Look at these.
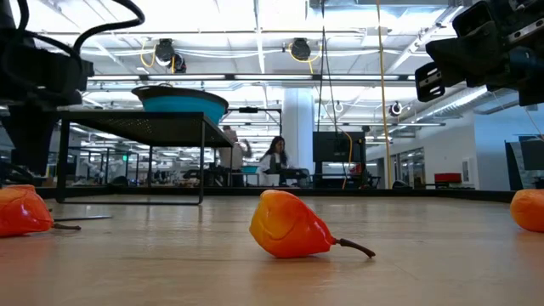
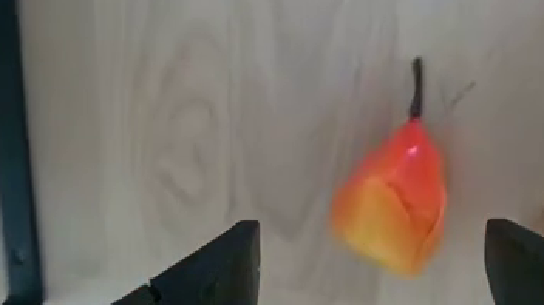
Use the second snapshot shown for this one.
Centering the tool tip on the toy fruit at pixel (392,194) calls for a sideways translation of 5 mm to the right.
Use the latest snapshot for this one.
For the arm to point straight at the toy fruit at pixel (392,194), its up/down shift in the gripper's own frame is 9 mm up.
